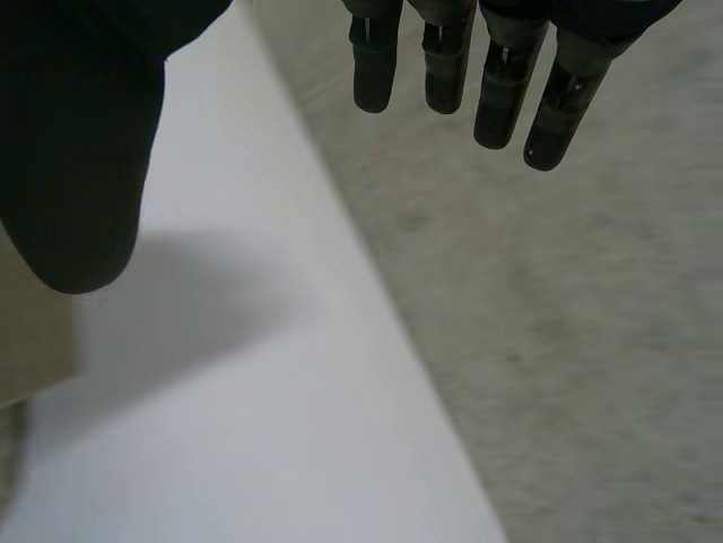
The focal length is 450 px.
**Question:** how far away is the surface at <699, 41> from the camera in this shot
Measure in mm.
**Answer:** 431 mm

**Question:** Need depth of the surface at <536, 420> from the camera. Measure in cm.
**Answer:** 52.6 cm

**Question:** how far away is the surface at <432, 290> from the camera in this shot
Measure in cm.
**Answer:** 55.2 cm

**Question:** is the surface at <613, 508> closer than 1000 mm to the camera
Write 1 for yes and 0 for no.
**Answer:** 1

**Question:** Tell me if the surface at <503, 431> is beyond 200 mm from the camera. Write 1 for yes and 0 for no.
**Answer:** 1

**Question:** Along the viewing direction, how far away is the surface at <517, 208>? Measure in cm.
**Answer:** 50.7 cm

